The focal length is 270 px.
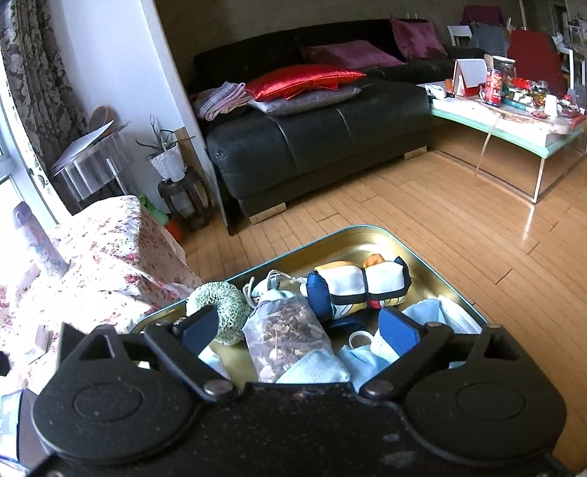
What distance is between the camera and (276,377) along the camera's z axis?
6.37 inches

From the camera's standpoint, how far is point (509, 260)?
2.005 feet

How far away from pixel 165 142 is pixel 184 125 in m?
0.108

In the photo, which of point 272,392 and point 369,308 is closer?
point 272,392

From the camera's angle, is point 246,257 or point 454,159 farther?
point 454,159

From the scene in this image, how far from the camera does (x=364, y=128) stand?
3.128 ft

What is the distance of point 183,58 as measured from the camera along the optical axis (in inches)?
64.89

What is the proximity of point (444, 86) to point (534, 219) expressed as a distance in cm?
86.3

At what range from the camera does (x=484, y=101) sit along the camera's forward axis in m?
0.786

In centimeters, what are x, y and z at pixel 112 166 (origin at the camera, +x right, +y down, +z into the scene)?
(-63.6, -25.7, 74.9)

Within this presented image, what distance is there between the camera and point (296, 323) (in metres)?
0.192

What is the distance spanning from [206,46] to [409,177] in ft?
6.085

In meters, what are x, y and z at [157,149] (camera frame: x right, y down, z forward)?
(-0.584, -0.384, 0.975)

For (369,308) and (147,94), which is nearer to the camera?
(369,308)

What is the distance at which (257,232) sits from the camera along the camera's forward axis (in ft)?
3.305

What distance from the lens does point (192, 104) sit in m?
1.050

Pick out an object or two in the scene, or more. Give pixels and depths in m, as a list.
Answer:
- floral bedspread (110, 263): 0.374 m

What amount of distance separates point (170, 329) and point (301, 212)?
94.9 cm
